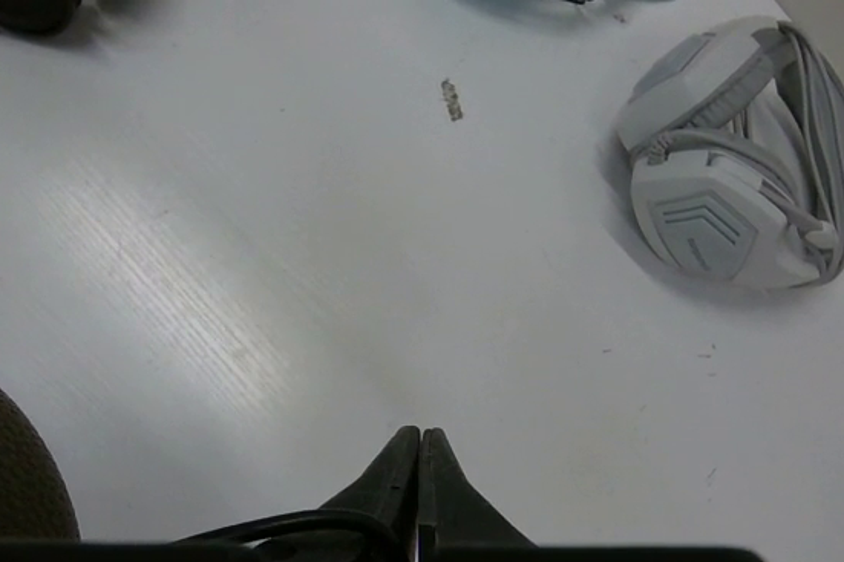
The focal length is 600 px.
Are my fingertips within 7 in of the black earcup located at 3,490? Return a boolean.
true
